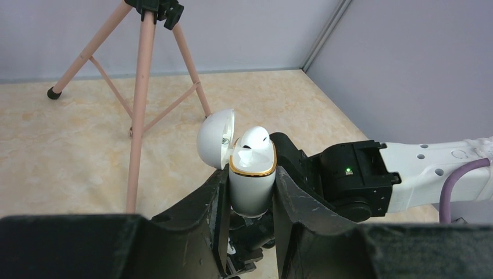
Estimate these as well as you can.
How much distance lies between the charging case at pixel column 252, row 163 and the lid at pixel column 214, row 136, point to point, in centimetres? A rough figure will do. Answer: 2 cm.
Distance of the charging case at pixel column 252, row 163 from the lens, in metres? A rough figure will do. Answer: 0.11 m.
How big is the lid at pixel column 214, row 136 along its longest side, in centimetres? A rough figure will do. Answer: 3 cm.
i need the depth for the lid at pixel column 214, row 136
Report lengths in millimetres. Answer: 117 mm.
